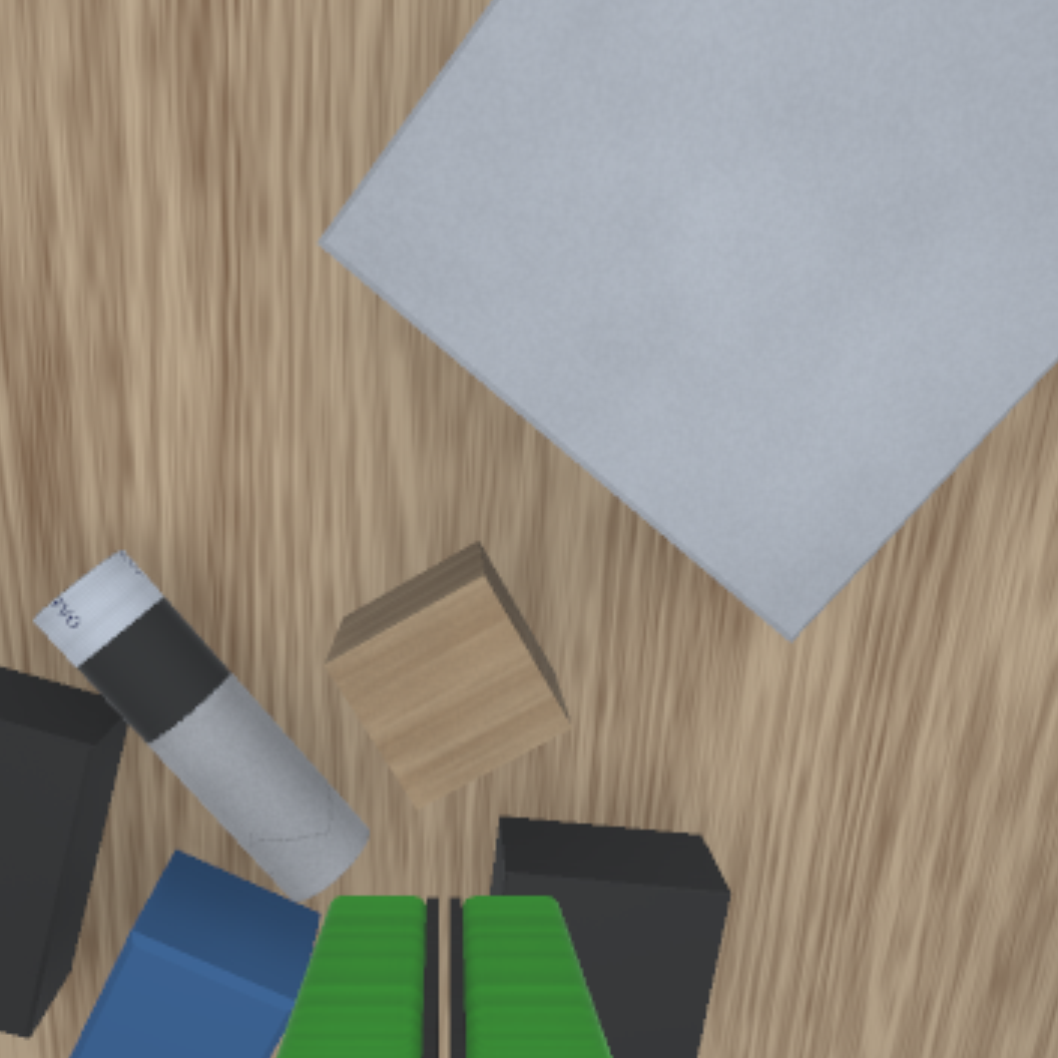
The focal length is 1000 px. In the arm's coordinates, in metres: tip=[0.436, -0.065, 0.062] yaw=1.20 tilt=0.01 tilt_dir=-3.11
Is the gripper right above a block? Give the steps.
Block: pixel (446, 677)
Spot straight below the gripper: (447, 727)
Offset right in the image ~ -0.001 m
Offset up in the image ~ 0.008 m
Image right, in the arm's axes = (cos(yaw), sin(yaw)) = (cos(1.20), sin(1.20)) = (0.362, 0.932)
Image up, in the arm's axes = (-sin(yaw), cos(yaw)) = (-0.932, 0.362)
Move = offset right * image right + offset up * image up = -0.001 * (0.362, 0.932) + 0.008 * (-0.932, 0.362) = (-0.008, 0.002) m
New position = tip + move = (0.436, -0.065) + (-0.008, 0.002) = (0.428, -0.063) m
Distance to move = sqrt((-0.008)**2 + 0.002**2) = 0.008 m
Lined up (within 0.02 m)? 0.008 < 0.02, so yes
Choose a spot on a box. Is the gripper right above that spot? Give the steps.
Box: pixel (785, 211)
Spot straight below the gripper: (447, 727)
Offset right in the image ~ 0.040 m
Offset up in the image ~ 0.071 m
Image right, in the arm's axes = (cos(yaw), sin(yaw)) = (cos(1.20), sin(1.20)) = (0.362, 0.932)
Image up, in the arm's axes = (-sin(yaw), cos(yaw)) = (-0.932, 0.362)
Move = offset right * image right + offset up * image up = 0.040 * (0.362, 0.932) + 0.071 * (-0.932, 0.362) = (-0.052, 0.063) m
New position = tip + move = (0.436, -0.065) + (-0.052, 0.063) = (0.384, -0.002) m
Distance to move = sqrt((-0.052)**2 + 0.063**2) = 0.082 m
Lined up (within 0.02 m)? 0.082 >= 0.02, so no
